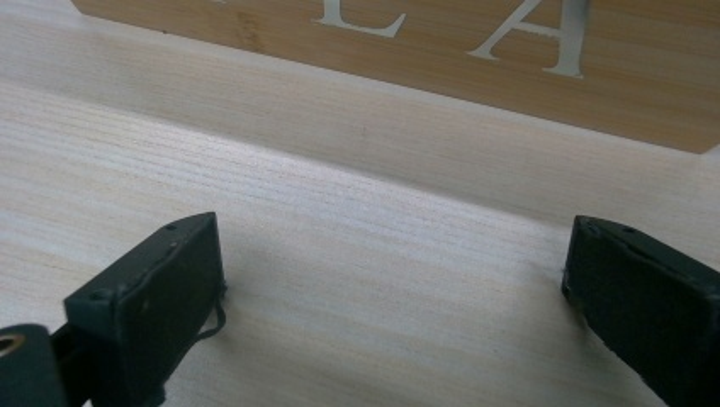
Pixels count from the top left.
Q: Tell me: the spot at pixel 517,172 or the spot at pixel 313,358, which is nearer the camera?
A: the spot at pixel 313,358
Q: From the camera's point of view, is the spot at pixel 613,73 more than 4 cm away? (Y/N)
A: Y
Q: Camera distance of the spot at pixel 26,80, in centimeters?
A: 13.1 cm
Q: Where along the depth axis is the spot at pixel 311,253, counting from the camera, in centimeters?
A: 10.3 cm
